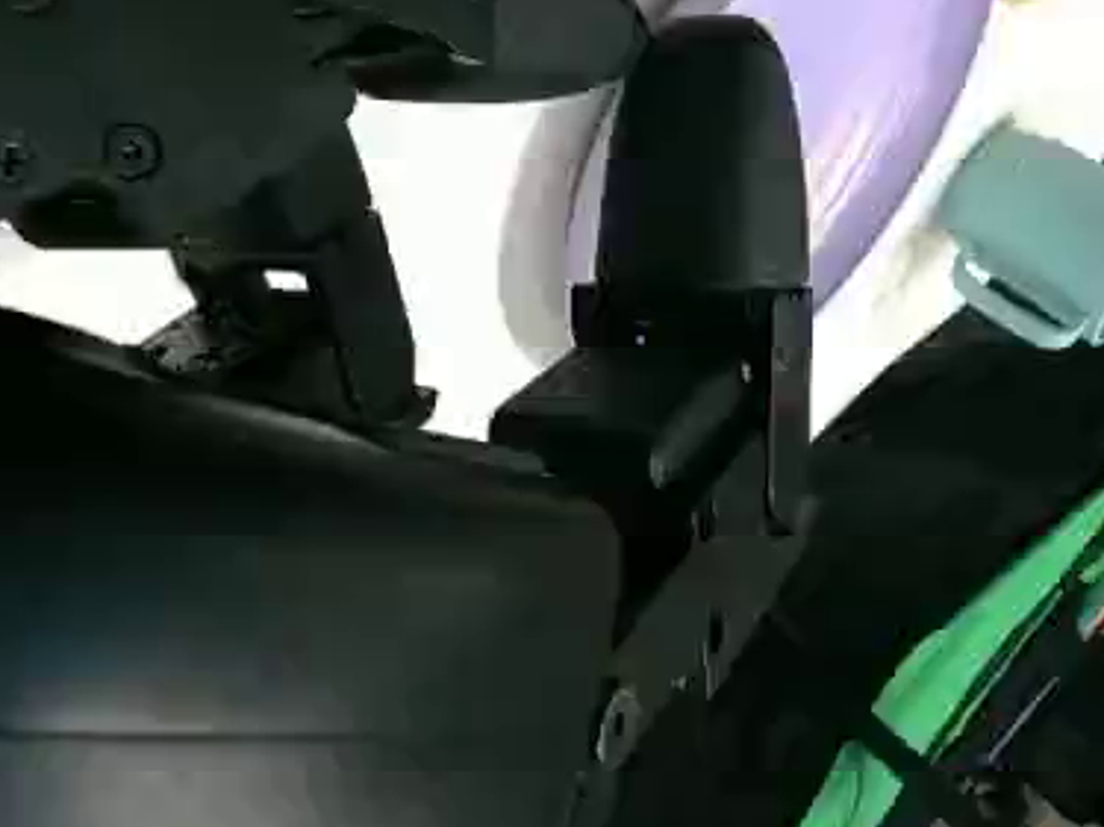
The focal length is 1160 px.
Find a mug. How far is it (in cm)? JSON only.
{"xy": [1064, 239], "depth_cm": 53.0}
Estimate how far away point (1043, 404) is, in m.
1.027
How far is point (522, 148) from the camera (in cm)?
28.3
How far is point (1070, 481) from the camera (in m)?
0.978
